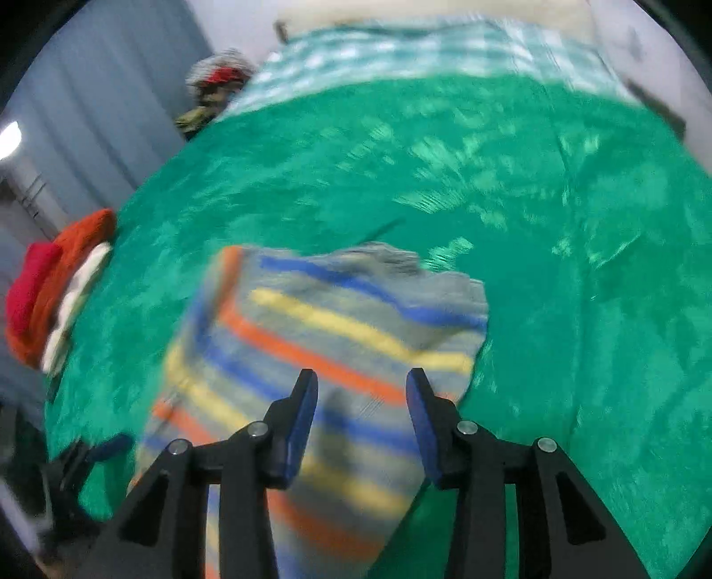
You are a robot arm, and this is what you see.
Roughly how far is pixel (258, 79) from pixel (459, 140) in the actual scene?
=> 145 cm
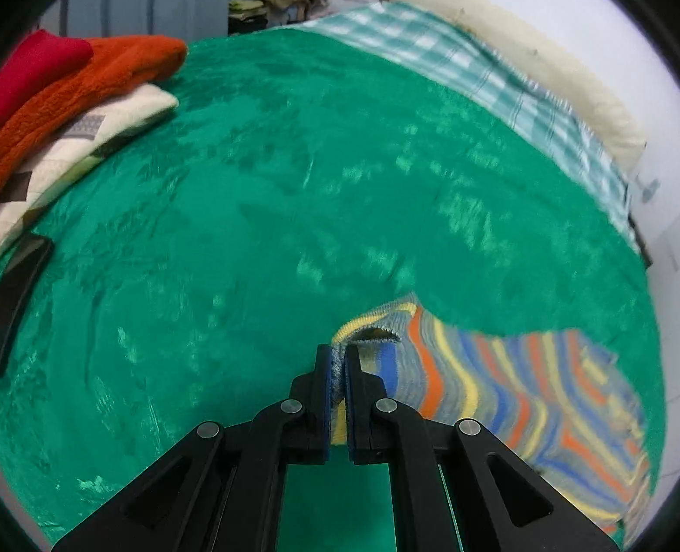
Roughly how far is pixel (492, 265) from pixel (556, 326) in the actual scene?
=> 12 cm
